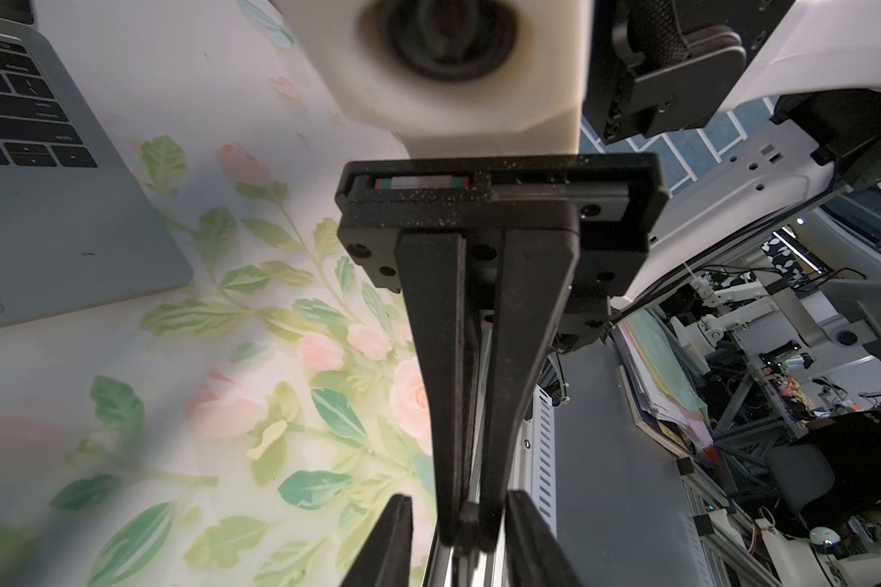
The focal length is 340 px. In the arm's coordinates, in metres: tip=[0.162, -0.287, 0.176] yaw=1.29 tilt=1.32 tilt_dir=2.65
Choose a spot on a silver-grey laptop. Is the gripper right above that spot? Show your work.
Silver-grey laptop: at (60, 215)
Going straight down, the gripper lands at: (433, 508)
Gap right in the image ≈ -0.177 m
Gap up in the image ≈ 0.146 m
Image right, in the arm's axes = (cos(yaw), sin(yaw)) = (cos(1.29), sin(1.29)) = (0.277, 0.961)
Image up, in the arm's axes = (-sin(yaw), cos(yaw)) = (-0.961, 0.277)
Move = gap right × image right + gap up × image up = -0.177 × (0.277, 0.961) + 0.146 × (-0.961, 0.277) = (-0.189, -0.130) m
Target = tip + move = (0.162, -0.287) + (-0.189, -0.130) = (-0.027, -0.417) m
Length of the move = √((-0.189)² + (-0.130)²) = 0.229 m
Lined up (within 0.02 m)? 0.229 ≥ 0.02, so no
